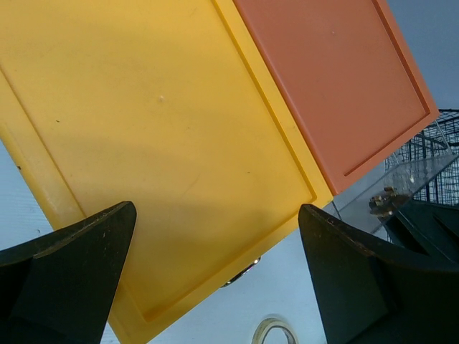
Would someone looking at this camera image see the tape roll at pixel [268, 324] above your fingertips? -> No
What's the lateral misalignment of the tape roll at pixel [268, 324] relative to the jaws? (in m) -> Right by 0.068 meters
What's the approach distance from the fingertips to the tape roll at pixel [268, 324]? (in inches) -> About 0.4 inches
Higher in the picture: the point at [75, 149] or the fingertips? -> The point at [75, 149]
